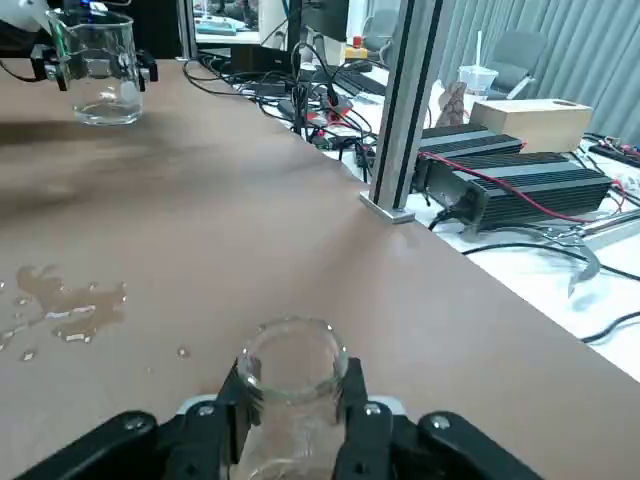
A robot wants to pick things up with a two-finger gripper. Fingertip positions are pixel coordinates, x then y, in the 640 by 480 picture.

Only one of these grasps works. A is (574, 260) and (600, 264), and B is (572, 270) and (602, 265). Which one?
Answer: A

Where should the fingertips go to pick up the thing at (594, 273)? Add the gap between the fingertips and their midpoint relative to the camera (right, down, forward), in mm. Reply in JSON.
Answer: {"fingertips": [[571, 260], [606, 272]], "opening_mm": 37, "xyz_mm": [316, 29, 454]}

